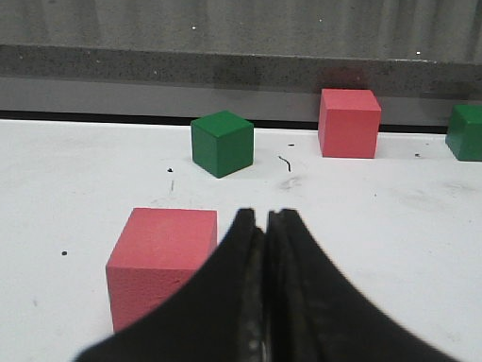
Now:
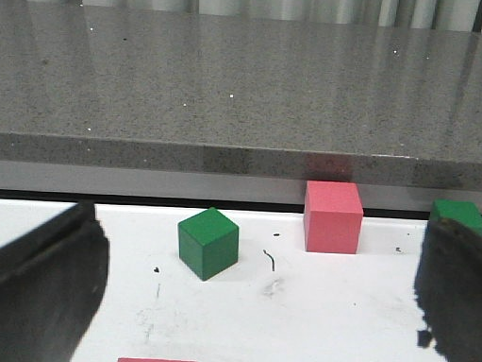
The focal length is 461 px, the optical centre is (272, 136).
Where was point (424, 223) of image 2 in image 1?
[443, 136]
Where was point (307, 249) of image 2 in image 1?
[323, 155]
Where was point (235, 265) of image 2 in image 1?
[250, 166]
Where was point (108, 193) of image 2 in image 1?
[120, 113]
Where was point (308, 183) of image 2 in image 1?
[323, 91]
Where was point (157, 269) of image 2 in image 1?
[170, 170]
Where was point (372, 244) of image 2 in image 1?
[390, 151]
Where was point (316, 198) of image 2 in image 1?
[332, 100]
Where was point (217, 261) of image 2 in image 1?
[232, 159]
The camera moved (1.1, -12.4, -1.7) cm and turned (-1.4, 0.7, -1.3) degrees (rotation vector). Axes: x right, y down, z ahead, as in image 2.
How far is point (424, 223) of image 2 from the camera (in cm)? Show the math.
Match in image 1: (443, 136)
Lens distortion: small
With the camera's turn undone = (443, 136) rotated by (1.4, -0.7, 1.3) degrees = (437, 129)
Parallax in y = 129 - 223 = -94 px
Pixels from centre = 129 - 136 = -7 px
Depth = (focal length × move down - pixels from centre × move ahead) / parallax = (461 × (-12.4) - (-7) × (-1.7)) / (-94) = (-5716.4 - 11.9) / (-94) = -5728.3 / (-94) = 60.9 cm
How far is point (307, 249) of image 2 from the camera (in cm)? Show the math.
Match in image 1: (323, 155)
Lens distortion: small
With the camera's turn undone = (323, 155) rotated by (1.4, -0.7, 1.3) degrees = (317, 145)
Parallax in y = 145 - 249 = -104 px
Pixels from centre = 145 - 136 = 9 px
Depth = (focal length × move down - pixels from centre × move ahead) / parallax = (461 × (-12.4) - 9 × (-1.7)) / (-104) = (-5716.4 - (-15.3)) / (-104) = -5701.1 / (-104) = 54.8 cm
